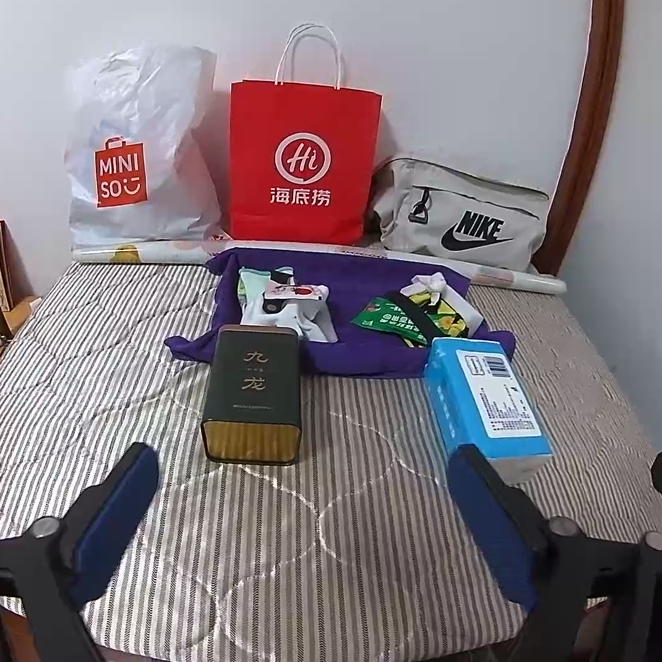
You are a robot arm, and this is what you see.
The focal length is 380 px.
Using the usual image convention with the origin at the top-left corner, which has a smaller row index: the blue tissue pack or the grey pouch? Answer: the grey pouch
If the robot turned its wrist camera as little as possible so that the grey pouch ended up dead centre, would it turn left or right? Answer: right
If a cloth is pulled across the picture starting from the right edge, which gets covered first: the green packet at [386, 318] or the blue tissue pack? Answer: the blue tissue pack
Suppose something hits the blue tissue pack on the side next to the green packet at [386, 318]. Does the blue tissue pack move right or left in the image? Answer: right
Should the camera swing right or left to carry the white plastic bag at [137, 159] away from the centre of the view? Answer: right
